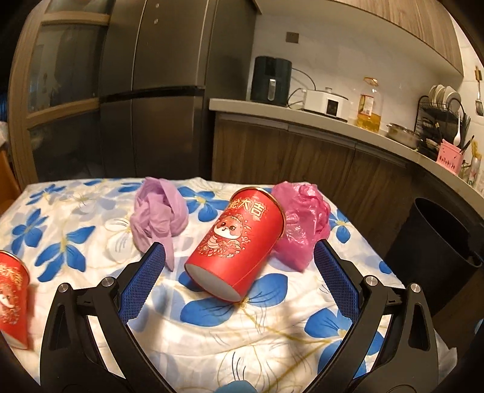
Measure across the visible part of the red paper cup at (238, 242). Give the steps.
Real size ≈ 5.2 cm
Edge pixels: (212, 225), (266, 261)
Size in pixels = √((266 - 212)² + (261 - 225)²) = 65 px
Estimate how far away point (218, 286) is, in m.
0.119
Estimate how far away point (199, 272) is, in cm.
11.9
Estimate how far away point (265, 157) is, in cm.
77.0
